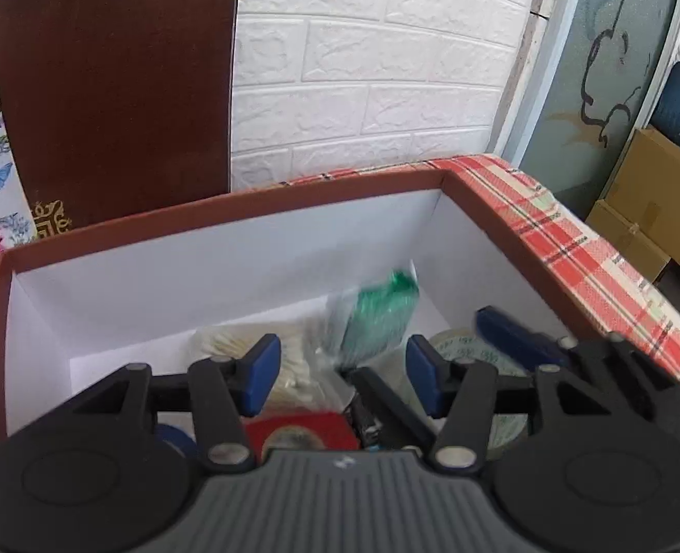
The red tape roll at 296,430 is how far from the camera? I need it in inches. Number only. 7.6
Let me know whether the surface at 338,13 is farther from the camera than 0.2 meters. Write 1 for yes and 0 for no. 1
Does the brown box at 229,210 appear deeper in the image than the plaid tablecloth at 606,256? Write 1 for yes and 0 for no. 0
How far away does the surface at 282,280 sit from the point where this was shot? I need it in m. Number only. 0.252
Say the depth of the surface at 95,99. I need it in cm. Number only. 23.9
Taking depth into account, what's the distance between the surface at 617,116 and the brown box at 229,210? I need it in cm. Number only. 125.0
